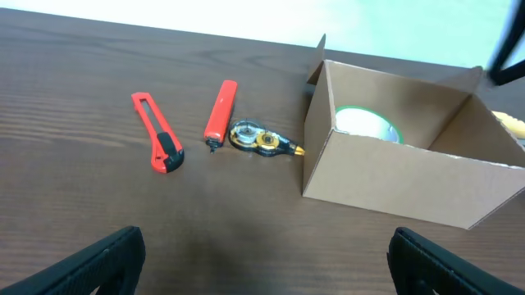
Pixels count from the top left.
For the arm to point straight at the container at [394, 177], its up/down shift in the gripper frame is 6.3 cm down.
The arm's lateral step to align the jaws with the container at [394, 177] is 12.2 cm to the right.
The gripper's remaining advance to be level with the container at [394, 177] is 14.2 cm.
